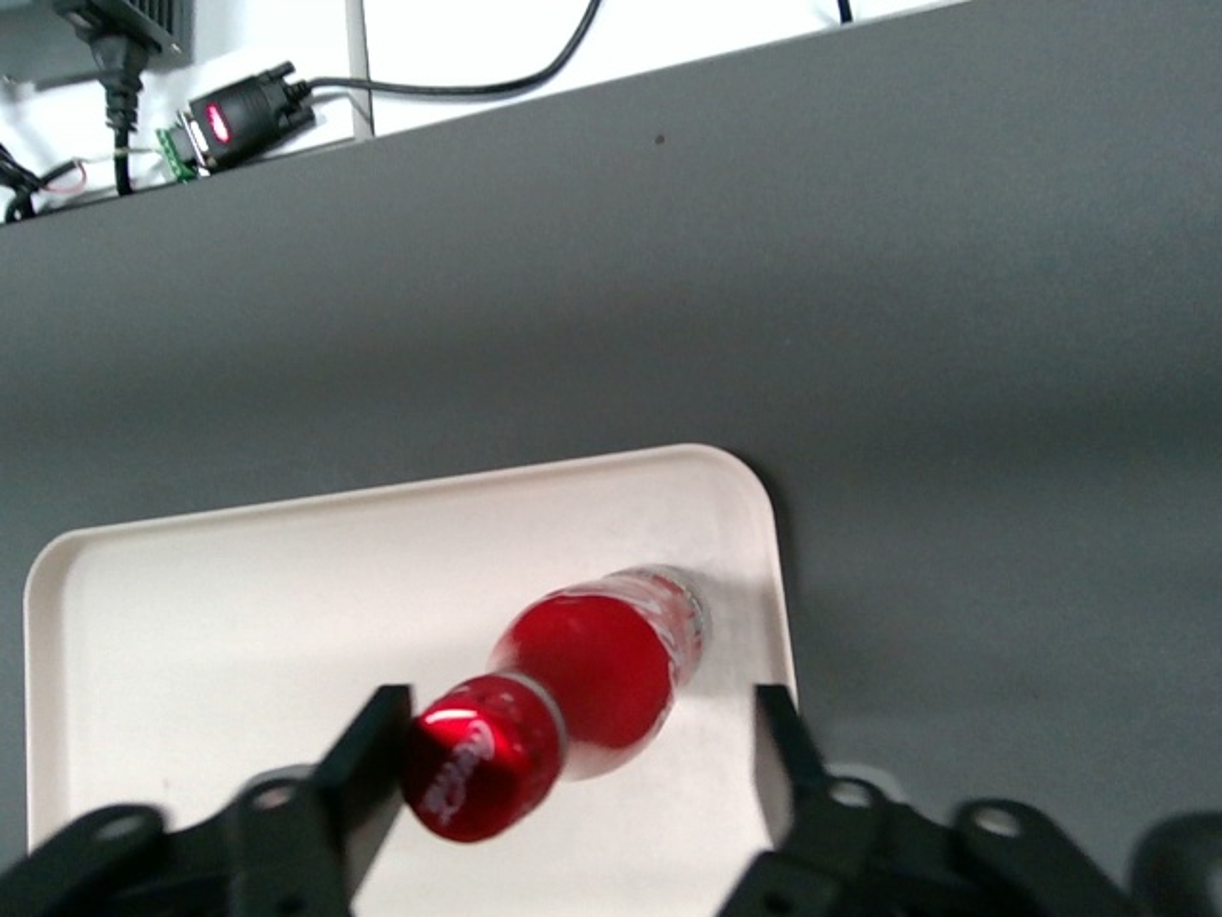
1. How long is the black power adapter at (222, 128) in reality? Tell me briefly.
Roughly 8.3 cm.
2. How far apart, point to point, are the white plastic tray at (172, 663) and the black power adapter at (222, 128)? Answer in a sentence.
My estimate is 26.7 cm.
